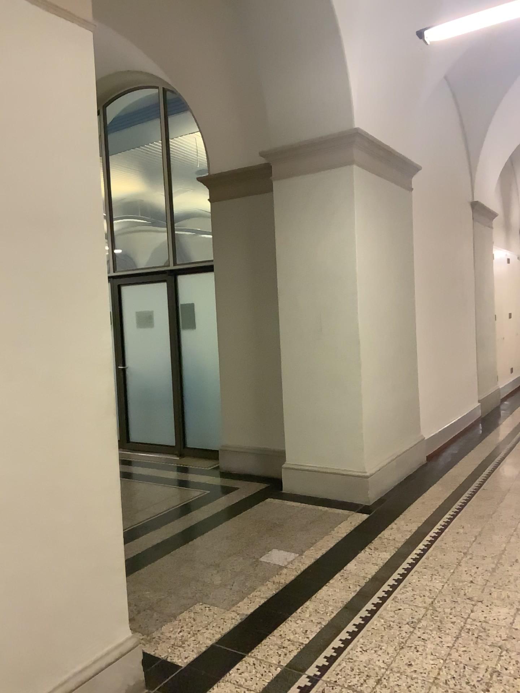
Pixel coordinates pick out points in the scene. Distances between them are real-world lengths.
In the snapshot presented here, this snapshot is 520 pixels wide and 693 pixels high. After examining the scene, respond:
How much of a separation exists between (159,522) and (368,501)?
1653 mm

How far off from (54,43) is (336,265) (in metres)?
2.95

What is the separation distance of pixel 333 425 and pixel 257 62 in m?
3.11

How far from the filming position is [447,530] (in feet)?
13.1

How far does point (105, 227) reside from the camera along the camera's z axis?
2.38m

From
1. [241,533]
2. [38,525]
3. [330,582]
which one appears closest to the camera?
[38,525]

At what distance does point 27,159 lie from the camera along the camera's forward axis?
6.75 feet

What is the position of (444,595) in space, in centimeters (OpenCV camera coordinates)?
(100, 138, 311)

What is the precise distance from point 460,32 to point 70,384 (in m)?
2.55

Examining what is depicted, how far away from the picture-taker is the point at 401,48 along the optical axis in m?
4.60

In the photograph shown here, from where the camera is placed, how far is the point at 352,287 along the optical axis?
4.68 m

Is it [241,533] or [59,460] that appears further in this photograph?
[241,533]

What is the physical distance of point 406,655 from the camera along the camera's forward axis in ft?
8.55

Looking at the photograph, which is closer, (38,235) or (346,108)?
(38,235)

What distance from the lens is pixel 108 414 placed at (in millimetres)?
2375

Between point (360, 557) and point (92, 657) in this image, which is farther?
point (360, 557)

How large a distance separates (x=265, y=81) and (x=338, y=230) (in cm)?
144

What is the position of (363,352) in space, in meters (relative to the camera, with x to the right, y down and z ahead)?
(0.85, 0.11, 4.73)

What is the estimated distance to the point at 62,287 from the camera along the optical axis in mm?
2176

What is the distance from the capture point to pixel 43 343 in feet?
6.90

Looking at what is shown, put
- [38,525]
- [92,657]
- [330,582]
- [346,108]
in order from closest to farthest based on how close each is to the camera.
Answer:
[38,525]
[92,657]
[330,582]
[346,108]

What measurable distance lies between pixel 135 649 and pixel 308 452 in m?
2.75

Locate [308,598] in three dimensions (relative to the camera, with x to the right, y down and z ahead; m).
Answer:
(0.27, 1.41, 3.14)
